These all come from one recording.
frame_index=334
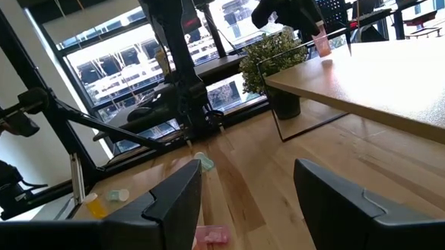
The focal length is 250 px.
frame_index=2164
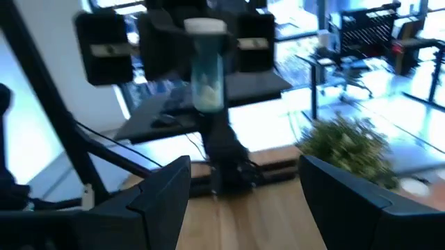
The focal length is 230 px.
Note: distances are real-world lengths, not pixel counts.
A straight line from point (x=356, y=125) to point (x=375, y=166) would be 8.0 centimetres long.
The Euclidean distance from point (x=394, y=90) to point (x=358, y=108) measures 81.9 centimetres.
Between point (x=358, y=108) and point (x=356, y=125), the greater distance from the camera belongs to point (x=358, y=108).
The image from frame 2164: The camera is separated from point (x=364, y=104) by 300.3 centimetres.
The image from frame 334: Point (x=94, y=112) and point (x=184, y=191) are 368.7 centimetres apart.
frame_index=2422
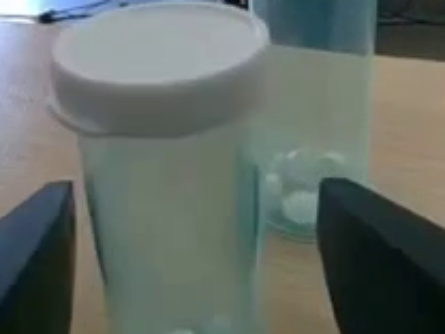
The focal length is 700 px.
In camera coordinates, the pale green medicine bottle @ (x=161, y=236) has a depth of 8.5 centimetres.
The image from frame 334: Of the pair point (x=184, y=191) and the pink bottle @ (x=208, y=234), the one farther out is the pink bottle @ (x=208, y=234).
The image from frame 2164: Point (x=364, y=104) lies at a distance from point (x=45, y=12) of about 415.1 centimetres.
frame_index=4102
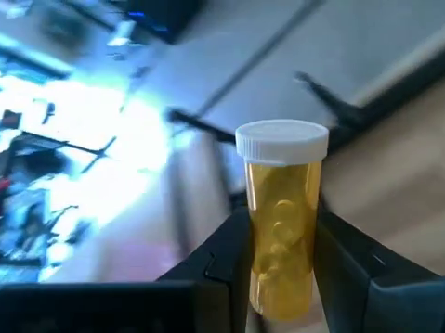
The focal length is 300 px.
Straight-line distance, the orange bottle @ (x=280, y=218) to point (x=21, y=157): 279.1 centimetres.
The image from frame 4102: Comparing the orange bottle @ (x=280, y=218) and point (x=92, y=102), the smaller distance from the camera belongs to the orange bottle @ (x=280, y=218).
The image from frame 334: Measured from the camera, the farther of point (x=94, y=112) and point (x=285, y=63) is point (x=94, y=112).
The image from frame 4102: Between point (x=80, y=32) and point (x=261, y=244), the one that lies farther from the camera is point (x=80, y=32).
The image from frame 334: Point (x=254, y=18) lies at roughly 46.5 centimetres from the camera.
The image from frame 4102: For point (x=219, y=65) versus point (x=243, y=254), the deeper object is point (x=219, y=65).
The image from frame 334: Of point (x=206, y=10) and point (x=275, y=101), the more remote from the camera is point (x=206, y=10).
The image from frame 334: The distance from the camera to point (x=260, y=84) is 59.2 centimetres.
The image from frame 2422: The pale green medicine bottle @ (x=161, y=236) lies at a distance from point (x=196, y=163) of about 1.1 centimetres.
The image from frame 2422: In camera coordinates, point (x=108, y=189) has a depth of 8.3 centimetres.
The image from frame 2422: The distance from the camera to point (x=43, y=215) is 8.9 centimetres.
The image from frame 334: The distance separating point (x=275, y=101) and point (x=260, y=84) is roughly 7.2 centimetres.
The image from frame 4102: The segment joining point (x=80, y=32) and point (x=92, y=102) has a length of 82.6 centimetres.
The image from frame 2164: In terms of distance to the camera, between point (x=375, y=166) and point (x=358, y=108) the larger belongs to point (x=358, y=108).
